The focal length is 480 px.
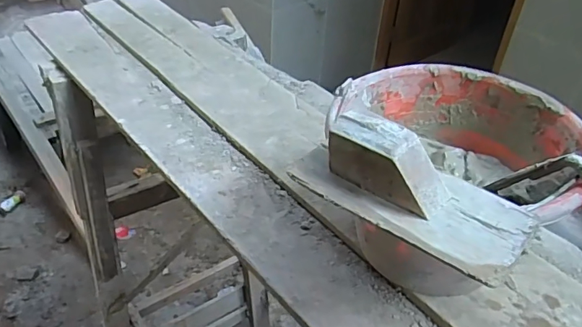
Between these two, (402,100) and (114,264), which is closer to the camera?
(402,100)

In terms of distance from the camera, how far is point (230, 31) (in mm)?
1073

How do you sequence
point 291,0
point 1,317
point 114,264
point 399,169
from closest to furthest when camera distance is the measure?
point 399,169 → point 114,264 → point 1,317 → point 291,0

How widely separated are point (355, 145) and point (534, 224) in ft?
0.46

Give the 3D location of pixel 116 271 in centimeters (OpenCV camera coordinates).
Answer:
(-42.5, 26.2, 116.6)

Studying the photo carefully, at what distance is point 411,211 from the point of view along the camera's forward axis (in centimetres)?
35.1

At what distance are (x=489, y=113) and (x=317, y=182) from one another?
0.26 meters

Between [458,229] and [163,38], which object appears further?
[163,38]

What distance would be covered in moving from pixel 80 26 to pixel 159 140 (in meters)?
0.47

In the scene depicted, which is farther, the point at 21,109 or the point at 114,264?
the point at 21,109

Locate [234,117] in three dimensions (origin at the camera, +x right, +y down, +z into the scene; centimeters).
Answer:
(-8.7, -7.2, 74.3)

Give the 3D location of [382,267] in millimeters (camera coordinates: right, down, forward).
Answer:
(97, 111, 504)

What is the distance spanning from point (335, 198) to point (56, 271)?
2.08m

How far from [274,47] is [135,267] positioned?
130.3 centimetres

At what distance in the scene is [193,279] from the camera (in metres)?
1.47

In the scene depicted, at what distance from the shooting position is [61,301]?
6.497ft

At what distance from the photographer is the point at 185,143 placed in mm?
712

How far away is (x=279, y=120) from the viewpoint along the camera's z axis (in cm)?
74.2

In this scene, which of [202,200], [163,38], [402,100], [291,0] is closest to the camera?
[402,100]

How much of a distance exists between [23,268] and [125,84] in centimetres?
164.0

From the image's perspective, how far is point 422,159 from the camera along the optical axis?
35.2cm

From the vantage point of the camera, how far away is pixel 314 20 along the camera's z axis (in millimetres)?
2665

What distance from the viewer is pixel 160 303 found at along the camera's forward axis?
139.8 cm
